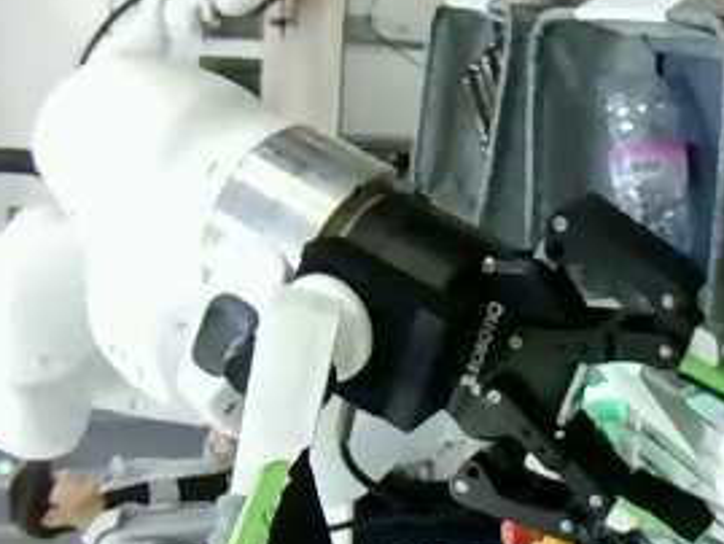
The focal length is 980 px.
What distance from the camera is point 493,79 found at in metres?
0.991

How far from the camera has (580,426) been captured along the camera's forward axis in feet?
1.246

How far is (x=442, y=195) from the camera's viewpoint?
1103mm

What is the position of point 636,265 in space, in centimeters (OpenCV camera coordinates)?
(9.5, -0.2, 33.3)

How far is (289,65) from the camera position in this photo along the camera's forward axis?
2.497 metres

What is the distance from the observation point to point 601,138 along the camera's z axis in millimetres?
773

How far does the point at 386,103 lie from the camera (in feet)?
7.295

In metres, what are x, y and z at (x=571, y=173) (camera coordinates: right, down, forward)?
(0.167, -0.079, 0.773)

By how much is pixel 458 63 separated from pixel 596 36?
0.339 metres

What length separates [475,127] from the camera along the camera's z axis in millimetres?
1091

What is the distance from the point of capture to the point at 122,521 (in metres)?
2.574

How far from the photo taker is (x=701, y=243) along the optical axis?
2.171ft

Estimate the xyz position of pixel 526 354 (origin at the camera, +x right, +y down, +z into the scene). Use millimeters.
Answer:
(60, 30, 357)

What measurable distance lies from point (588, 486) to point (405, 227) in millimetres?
124

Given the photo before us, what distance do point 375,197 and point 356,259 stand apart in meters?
0.029
